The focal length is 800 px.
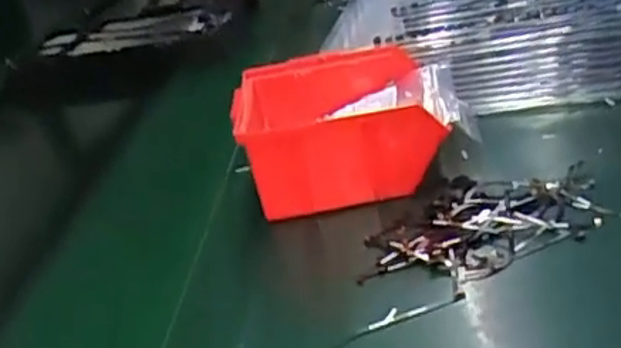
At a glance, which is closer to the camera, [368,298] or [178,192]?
[368,298]

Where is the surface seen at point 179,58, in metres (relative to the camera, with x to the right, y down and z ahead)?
(-0.130, -0.117, 0.851)

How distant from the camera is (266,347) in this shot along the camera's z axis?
1.358 ft

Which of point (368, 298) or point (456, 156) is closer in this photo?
point (368, 298)

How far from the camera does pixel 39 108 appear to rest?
915 mm

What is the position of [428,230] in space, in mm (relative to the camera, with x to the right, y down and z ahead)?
(71, 34, 474)

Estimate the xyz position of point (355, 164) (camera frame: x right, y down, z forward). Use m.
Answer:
(0.029, -0.006, 0.503)

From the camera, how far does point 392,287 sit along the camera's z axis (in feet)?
1.42

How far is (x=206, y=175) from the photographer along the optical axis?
959 millimetres

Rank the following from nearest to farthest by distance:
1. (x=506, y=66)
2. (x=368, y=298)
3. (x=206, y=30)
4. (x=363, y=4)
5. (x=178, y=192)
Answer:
(x=368, y=298) → (x=506, y=66) → (x=363, y=4) → (x=206, y=30) → (x=178, y=192)

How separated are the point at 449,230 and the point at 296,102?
173 mm

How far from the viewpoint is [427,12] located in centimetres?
64.6

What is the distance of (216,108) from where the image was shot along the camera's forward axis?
0.90 meters

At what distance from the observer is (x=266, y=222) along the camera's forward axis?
525 mm

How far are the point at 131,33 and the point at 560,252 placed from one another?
600 millimetres

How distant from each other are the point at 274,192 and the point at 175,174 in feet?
1.52

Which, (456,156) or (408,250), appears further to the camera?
(456,156)

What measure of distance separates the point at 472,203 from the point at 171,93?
18.86 inches

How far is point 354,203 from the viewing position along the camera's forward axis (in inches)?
20.45

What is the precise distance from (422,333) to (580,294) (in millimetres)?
83

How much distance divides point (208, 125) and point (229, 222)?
38.4 cm

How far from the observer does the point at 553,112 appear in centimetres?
57.2

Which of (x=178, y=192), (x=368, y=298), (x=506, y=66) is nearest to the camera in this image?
(x=368, y=298)
